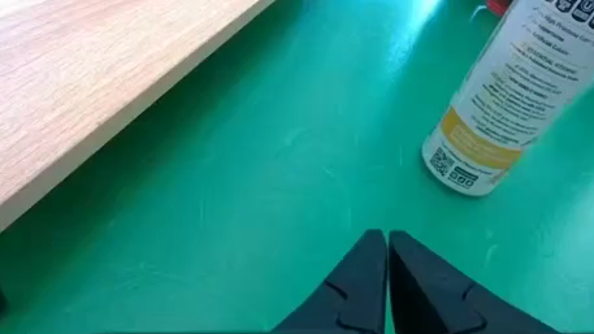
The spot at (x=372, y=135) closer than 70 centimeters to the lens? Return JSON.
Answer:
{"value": true}
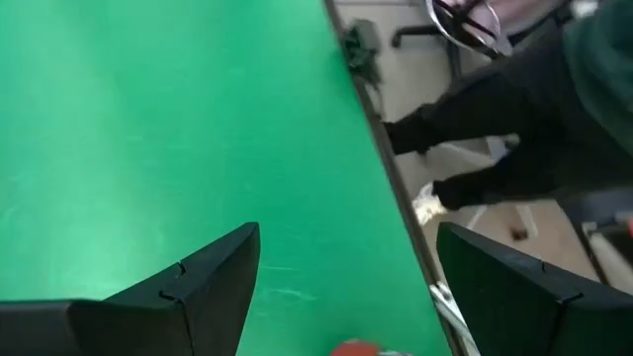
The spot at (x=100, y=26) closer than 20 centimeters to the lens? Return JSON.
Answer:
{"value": false}
